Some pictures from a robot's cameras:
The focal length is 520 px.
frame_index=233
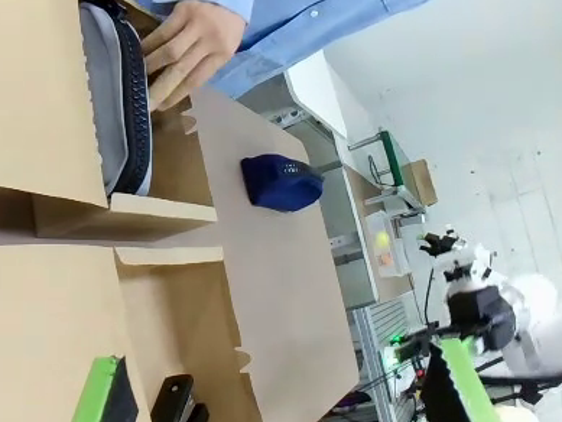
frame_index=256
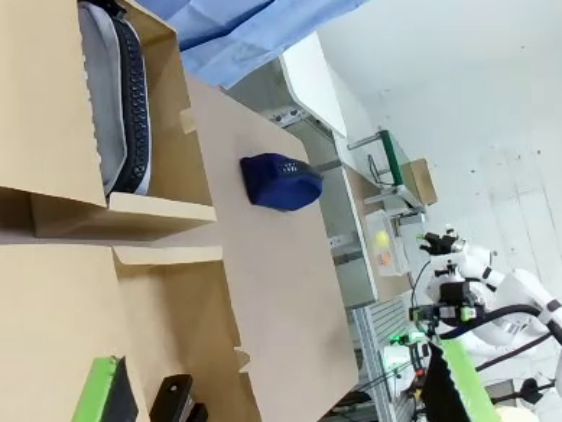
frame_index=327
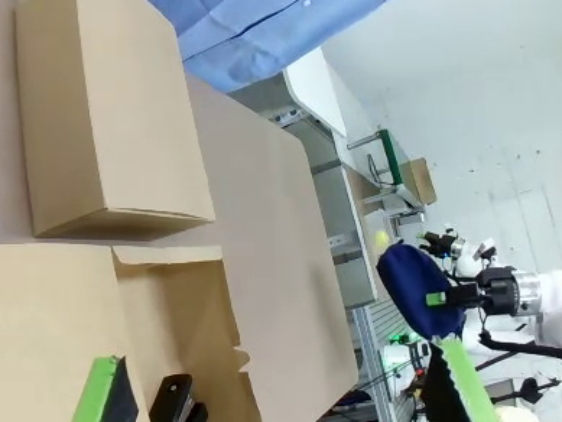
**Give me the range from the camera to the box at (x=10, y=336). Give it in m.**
0.26 m

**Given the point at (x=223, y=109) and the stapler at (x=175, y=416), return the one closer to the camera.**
the stapler at (x=175, y=416)

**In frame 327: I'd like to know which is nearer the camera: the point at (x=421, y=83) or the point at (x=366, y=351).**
the point at (x=366, y=351)

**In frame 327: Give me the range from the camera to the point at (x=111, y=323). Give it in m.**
0.36 m

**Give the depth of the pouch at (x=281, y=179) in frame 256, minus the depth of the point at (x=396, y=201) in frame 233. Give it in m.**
-1.65 m

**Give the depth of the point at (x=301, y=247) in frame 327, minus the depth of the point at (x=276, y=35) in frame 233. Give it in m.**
0.25 m

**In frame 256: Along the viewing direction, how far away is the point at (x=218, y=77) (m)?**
0.91 m

